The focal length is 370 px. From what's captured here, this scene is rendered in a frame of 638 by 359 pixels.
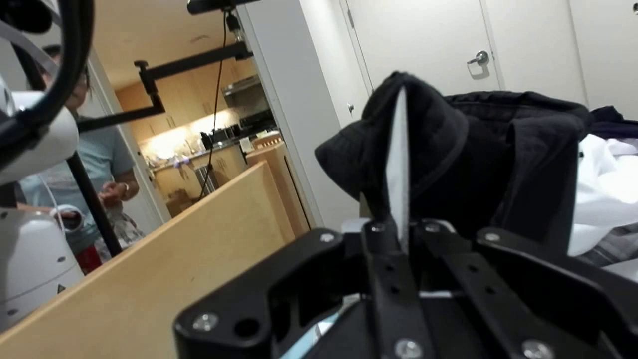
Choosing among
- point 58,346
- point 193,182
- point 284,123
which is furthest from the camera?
point 193,182

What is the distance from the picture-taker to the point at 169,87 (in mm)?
5355

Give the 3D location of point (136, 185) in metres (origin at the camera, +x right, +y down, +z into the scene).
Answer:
(-0.729, 0.020, 1.443)

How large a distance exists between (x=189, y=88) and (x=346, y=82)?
3.82m

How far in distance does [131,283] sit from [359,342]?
1.026 ft

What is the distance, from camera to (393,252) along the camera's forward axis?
10.8 centimetres

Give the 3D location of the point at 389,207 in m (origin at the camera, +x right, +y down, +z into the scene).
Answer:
(0.026, 0.011, 0.143)

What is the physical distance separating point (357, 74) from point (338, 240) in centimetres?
281.0

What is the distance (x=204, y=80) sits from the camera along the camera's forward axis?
5356mm

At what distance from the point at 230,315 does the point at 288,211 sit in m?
0.62

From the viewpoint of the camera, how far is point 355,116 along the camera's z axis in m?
2.29

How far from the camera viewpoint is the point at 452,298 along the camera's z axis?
3.83 inches

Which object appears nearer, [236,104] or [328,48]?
[328,48]

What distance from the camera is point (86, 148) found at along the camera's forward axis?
124.9 centimetres

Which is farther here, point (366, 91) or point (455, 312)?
point (366, 91)

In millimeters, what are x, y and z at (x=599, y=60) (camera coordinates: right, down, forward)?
(1764, -765, 2321)

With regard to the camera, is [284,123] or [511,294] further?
[284,123]

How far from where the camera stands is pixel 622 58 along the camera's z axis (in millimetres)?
2191

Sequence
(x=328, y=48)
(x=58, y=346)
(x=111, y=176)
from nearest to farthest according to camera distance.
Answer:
(x=58, y=346), (x=111, y=176), (x=328, y=48)

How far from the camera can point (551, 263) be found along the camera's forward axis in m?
0.11

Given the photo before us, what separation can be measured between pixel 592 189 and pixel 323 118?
157.2 centimetres

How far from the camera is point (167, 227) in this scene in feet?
1.29

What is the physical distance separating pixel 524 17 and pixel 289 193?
258.1cm
